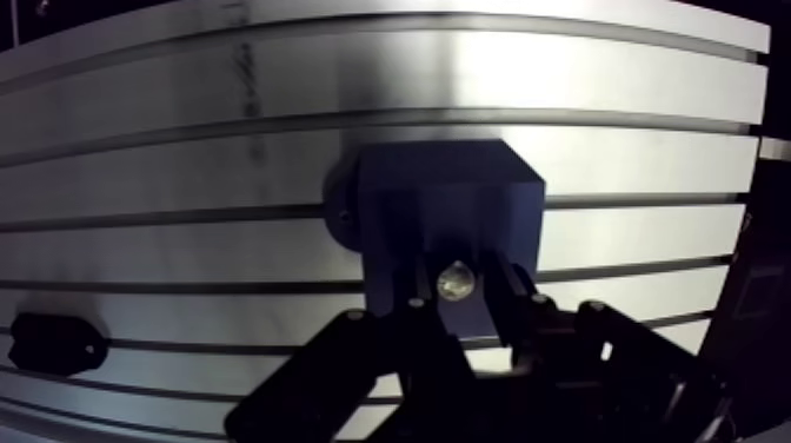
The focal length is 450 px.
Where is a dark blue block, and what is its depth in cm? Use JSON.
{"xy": [449, 192], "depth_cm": 17.2}
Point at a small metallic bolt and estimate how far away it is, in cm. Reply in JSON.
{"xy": [457, 277], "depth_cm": 17.6}
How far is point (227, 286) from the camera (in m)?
0.28
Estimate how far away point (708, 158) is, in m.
0.23
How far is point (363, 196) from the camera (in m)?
0.17
